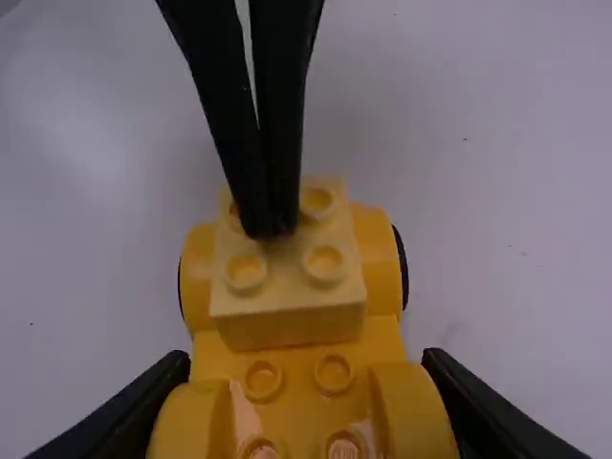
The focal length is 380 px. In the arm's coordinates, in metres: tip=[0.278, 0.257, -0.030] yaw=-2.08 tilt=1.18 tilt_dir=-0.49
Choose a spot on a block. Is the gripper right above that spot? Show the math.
Block: pixel (292, 291)
Going straight down, the gripper lands at: (309, 371)
Error right in the picture: about -0.002 m
Error up in the picture: about 0.007 m
Picture right, in the arm's axes = (cos(yaw), sin(yaw)) = (cos(-2.08), sin(-2.08)) = (-0.487, -0.873)
Picture up, in the arm's axes = (-sin(yaw), cos(yaw)) = (0.873, -0.487)
Move = error right * picture right + error up * picture up = -0.002 * (-0.487, -0.873) + 0.007 * (0.873, -0.487) = (0.007, -0.002) m
Goal = tip + move = (0.278, 0.257) + (0.007, -0.002) = (0.285, 0.255) m
Distance to move = sqrt(0.007^2 + (-0.002)^2) = 0.007 m
Lined up (within 0.02 m)? 0.007 < 0.02, so yes
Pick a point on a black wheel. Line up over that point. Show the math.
Black wheel: pixel (406, 294)
Going straight down, the gripper lands at: (309, 371)
Error right in the picture: about 0.028 m
Error up in the picture: about 0.021 m
Picture right, in the arm's axes = (cos(yaw), sin(yaw)) = (cos(-2.08), sin(-2.08)) = (-0.487, -0.873)
Picture up, in the arm's axes = (-sin(yaw), cos(yaw)) = (0.873, -0.487)
Move = error right * picture right + error up * picture up = 0.028 * (-0.487, -0.873) + 0.021 * (0.873, -0.487) = (0.005, -0.035) m
Goal = tip + move = (0.278, 0.257) + (0.005, -0.035) = (0.283, 0.222) m
Distance to move = sqrt(0.005^2 + (-0.035)^2) = 0.035 m
Already lined up (within 0.02 m)? 0.035 >= 0.02, so no
